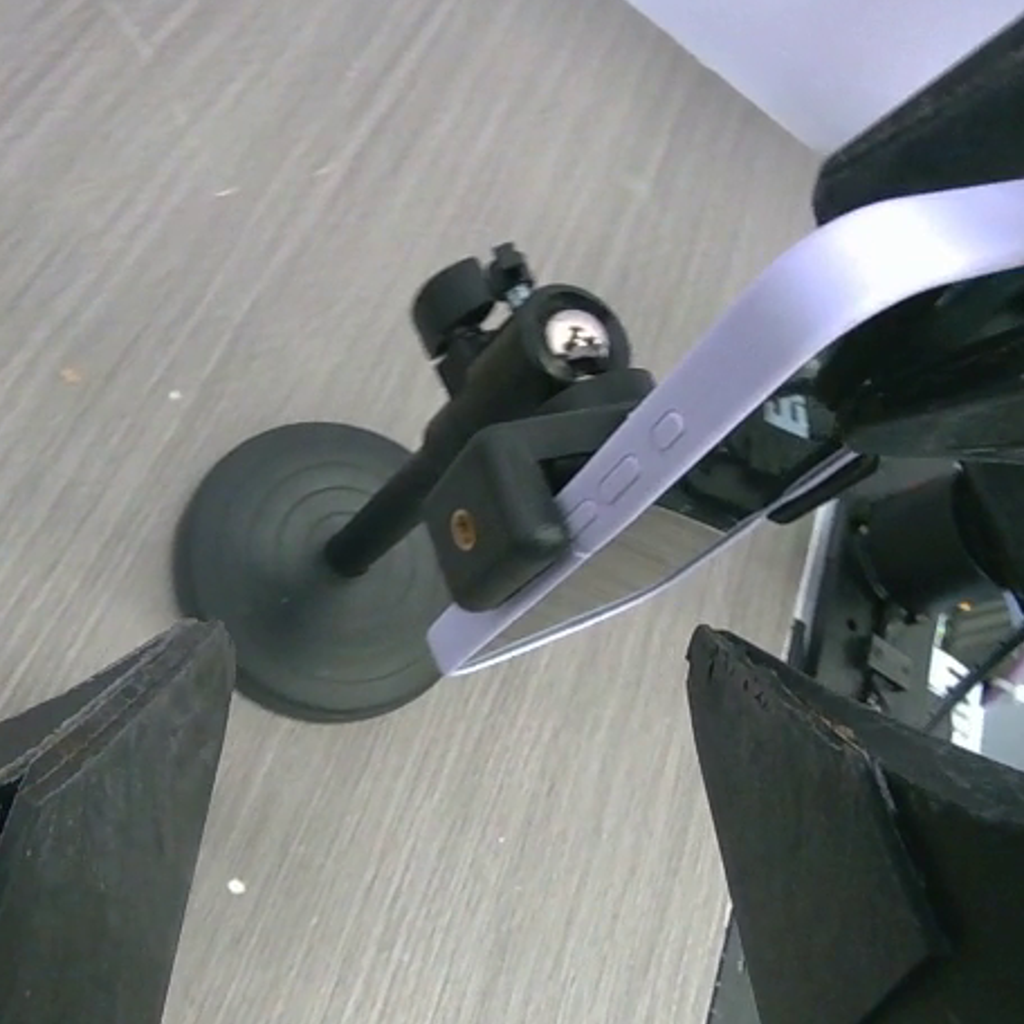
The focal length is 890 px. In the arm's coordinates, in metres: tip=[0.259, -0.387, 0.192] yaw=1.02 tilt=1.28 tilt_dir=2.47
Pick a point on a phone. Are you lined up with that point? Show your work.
Phone: at (701, 407)
Going straight down, the gripper lands at: (258, 763)
Error right in the picture ~ 0.013 m
Error up in the picture ~ 0.021 m
Picture right, in the arm's axes = (cos(yaw), sin(yaw)) = (cos(1.02), sin(1.02)) = (0.523, 0.852)
Picture up, in the arm's axes = (-sin(yaw), cos(yaw)) = (-0.852, 0.523)
Move = error right * picture right + error up * picture up = 0.013 * (0.523, 0.852) + 0.021 * (-0.852, 0.523) = (-0.011, 0.022) m
Goal = tip + move = (0.259, -0.387) + (-0.011, 0.022) = (0.248, -0.365) m
Distance to move = sqrt((-0.011)**2 + 0.022**2) = 0.025 m
Lined up (within 0.02 m)? 0.025 >= 0.02, so no
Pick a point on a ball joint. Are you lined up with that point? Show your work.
Ball joint: at (560, 340)
Going straight down, the gripper lands at: (258, 763)
Error right in the picture ~ 0.019 m
Error up in the picture ~ 0.062 m
Picture right, in the arm's axes = (cos(yaw), sin(yaw)) = (cos(1.02), sin(1.02)) = (0.523, 0.852)
Picture up, in the arm's axes = (-sin(yaw), cos(yaw)) = (-0.852, 0.523)
Move = error right * picture right + error up * picture up = 0.019 * (0.523, 0.852) + 0.062 * (-0.852, 0.523) = (-0.043, 0.049) m
Goal = tip + move = (0.259, -0.387) + (-0.043, 0.049) = (0.216, -0.338) m
Distance to move = sqrt((-0.043)**2 + 0.049**2) = 0.065 m
Lined up (within 0.02 m)? 0.065 >= 0.02, so no
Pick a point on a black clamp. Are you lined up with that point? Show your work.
Black clamp: at (488, 497)
Going straight down, the gripper lands at: (258, 763)
Error right in the picture ~ 0.000 m
Error up in the picture ~ 0.021 m
Picture right, in the arm's axes = (cos(yaw), sin(yaw)) = (cos(1.02), sin(1.02)) = (0.523, 0.852)
Picture up, in the arm's axes = (-sin(yaw), cos(yaw)) = (-0.852, 0.523)
Move = error right * picture right + error up * picture up = 0.000 * (0.523, 0.852) + 0.021 * (-0.852, 0.523) = (-0.018, 0.011) m
Goal = tip + move = (0.259, -0.387) + (-0.018, 0.011) = (0.241, -0.376) m
Distance to move = sqrt((-0.018)**2 + 0.011**2) = 0.021 m
Lined up (within 0.02 m)? 0.021 >= 0.02, so no
